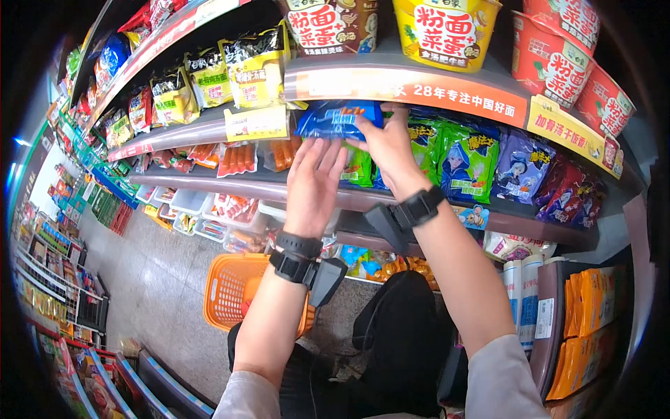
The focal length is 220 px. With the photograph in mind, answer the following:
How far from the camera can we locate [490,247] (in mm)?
489

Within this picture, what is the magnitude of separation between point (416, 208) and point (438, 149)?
198mm

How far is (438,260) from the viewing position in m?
0.24

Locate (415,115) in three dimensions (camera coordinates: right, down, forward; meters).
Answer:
(0.146, -0.181, 0.352)

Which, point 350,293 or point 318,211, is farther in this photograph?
point 350,293

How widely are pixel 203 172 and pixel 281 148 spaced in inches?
12.29

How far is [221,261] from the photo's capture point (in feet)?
2.52

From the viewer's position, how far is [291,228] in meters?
0.28

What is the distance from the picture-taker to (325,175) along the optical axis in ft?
1.09

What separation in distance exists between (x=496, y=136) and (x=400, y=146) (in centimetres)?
26.5

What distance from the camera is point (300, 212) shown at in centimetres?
27.5

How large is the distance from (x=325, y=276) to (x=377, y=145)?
176mm

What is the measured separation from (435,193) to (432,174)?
18.6 centimetres

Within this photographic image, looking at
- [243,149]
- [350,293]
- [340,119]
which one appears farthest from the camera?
[350,293]

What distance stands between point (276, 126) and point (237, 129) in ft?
0.28

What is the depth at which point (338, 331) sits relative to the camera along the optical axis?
830 millimetres

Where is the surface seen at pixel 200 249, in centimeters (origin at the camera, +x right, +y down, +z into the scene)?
(-86.5, 22.5, 114.2)

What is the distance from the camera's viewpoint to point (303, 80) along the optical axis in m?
0.24

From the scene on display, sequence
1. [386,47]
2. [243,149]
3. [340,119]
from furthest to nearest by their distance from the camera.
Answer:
1. [243,149]
2. [340,119]
3. [386,47]

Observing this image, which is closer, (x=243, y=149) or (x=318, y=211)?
(x=318, y=211)

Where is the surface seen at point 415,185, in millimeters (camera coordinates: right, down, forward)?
(90, -32, 235)

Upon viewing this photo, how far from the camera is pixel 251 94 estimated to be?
29.4 centimetres
